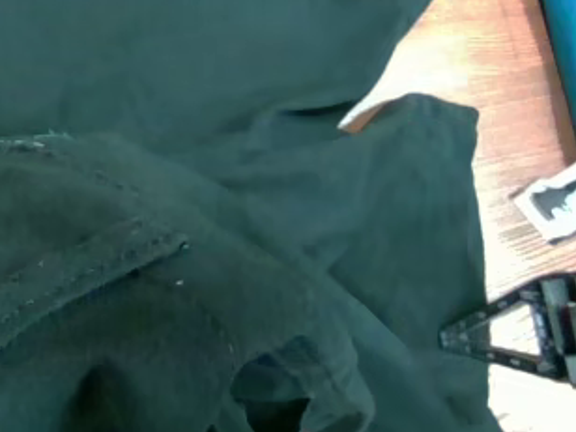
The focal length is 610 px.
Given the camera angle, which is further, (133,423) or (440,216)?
(440,216)

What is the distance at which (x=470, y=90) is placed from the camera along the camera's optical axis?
0.514 metres

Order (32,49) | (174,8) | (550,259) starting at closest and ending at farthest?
(32,49)
(174,8)
(550,259)

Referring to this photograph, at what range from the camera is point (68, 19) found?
0.340 meters

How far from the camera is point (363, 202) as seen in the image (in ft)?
1.381

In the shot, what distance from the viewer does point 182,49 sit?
14.87 inches

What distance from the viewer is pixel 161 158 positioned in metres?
0.354

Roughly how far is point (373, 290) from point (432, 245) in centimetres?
6.2

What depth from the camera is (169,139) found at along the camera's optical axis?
362mm

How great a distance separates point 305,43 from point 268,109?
6.4cm

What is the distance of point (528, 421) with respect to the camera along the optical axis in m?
0.482

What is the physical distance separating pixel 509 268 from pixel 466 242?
0.193 ft

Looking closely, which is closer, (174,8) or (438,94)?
(174,8)

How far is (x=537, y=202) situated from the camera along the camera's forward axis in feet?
1.367

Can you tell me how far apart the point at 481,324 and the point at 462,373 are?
0.041 metres

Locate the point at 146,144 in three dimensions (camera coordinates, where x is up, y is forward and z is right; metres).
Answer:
(0.042, 0.353, -0.084)

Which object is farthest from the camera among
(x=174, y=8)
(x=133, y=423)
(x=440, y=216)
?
(x=440, y=216)

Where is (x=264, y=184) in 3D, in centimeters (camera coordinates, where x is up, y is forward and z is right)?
(2.0, 38.2, -1.6)

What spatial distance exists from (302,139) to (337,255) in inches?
3.13

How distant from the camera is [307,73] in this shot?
0.424 m

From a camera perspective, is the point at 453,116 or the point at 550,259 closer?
the point at 453,116

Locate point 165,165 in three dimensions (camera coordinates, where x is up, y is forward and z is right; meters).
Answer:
(0.030, 0.350, -0.072)

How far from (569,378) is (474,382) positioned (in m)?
0.075
